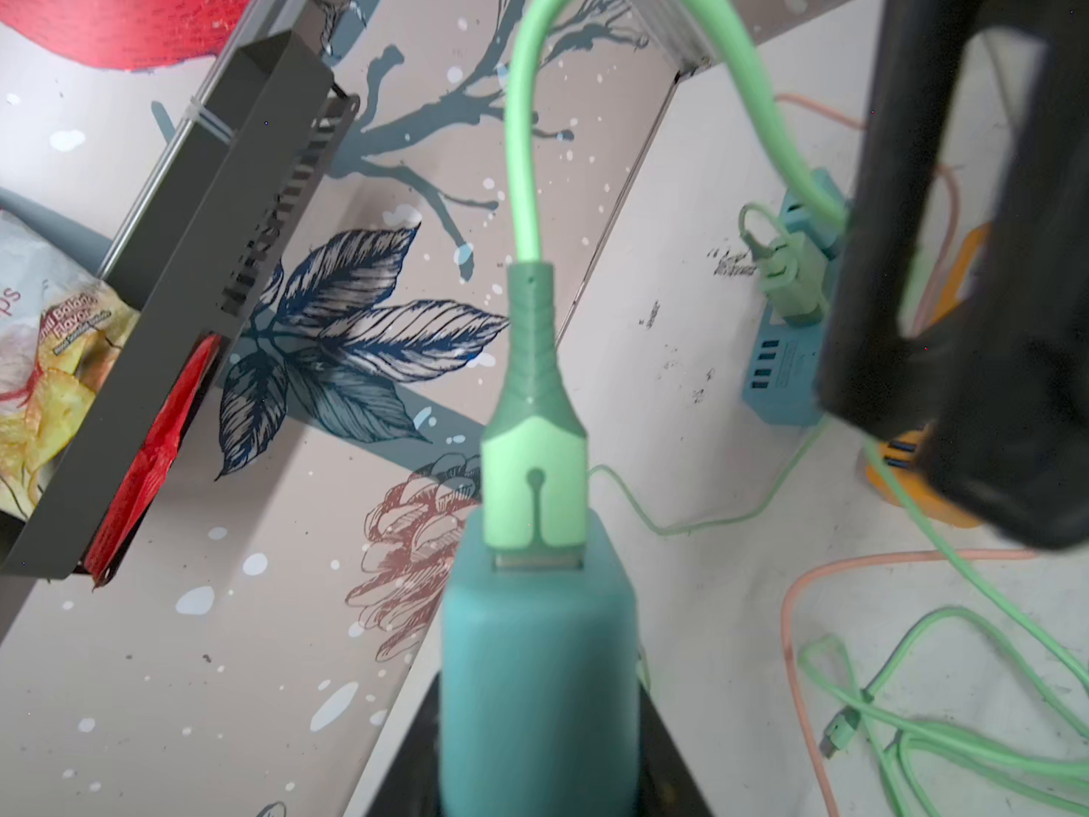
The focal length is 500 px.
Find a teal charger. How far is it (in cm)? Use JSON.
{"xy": [554, 748], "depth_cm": 6.0}
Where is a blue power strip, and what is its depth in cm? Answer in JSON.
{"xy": [781, 373], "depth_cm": 34.8}
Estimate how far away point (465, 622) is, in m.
0.060
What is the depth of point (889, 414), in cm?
8.3
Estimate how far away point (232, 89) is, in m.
0.423
